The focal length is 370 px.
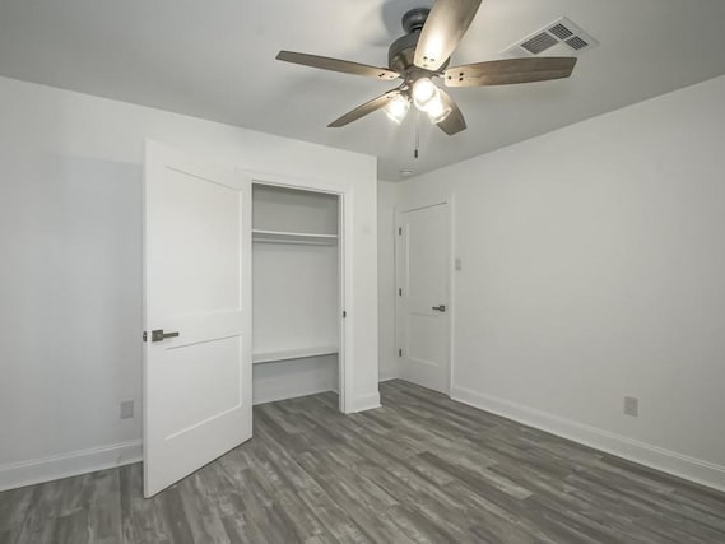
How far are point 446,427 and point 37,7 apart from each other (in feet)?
12.1

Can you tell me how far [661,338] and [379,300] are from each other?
112 inches

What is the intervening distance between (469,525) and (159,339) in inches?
79.9

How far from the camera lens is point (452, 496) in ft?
7.21

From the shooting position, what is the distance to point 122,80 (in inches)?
92.6

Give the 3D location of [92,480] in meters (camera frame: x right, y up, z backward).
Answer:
(-1.72, -1.33, -2.39)

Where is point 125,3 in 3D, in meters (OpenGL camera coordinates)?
(-1.06, 1.20, -1.67)

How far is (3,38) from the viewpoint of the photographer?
1.94m

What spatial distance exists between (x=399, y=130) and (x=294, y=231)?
62.3 inches

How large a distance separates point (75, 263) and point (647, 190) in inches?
154

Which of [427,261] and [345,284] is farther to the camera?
[427,261]

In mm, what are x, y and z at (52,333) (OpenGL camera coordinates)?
(-2002, -395, -2428)

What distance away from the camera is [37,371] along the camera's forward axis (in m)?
2.39

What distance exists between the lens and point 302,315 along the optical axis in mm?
4083

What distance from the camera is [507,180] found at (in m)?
3.47

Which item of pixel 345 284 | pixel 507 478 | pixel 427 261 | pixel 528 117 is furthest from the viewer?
pixel 427 261

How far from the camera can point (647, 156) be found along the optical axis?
2549mm

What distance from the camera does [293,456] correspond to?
2712 mm

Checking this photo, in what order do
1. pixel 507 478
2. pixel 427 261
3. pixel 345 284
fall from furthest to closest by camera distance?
pixel 427 261 → pixel 345 284 → pixel 507 478

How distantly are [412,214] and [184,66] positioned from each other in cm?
293

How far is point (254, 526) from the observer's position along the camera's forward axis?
1949 millimetres

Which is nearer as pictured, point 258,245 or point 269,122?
point 269,122

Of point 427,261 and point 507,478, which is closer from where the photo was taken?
point 507,478
